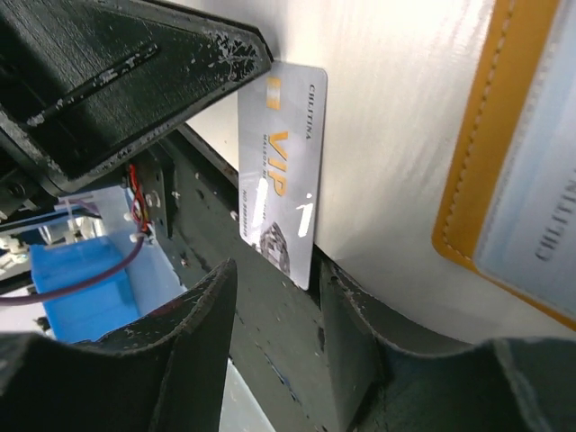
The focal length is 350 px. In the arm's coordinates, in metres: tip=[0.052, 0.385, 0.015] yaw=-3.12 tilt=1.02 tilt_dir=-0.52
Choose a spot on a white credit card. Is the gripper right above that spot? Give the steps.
White credit card: pixel (281, 105)
Going straight down, the gripper lands at: (290, 262)
Error right in the picture ≈ -0.006 m
Error up in the picture ≈ 0.065 m
Picture right, in the arm's axes = (cos(yaw), sin(yaw)) = (cos(-3.12), sin(-3.12)) = (-1.000, -0.022)
Picture up, in the arm's axes = (-sin(yaw), cos(yaw)) = (0.022, -1.000)
Move = error right × picture right + error up × picture up = -0.006 × (-1.000, -0.022) + 0.065 × (0.022, -1.000) = (0.007, -0.065) m
Goal = tip + move = (0.052, 0.385) + (0.007, -0.065) = (0.059, 0.320) m
Distance to move = √(0.007² + (-0.065)²) = 0.065 m
Lined up (within 0.02 m)? 0.065 ≥ 0.02, so no
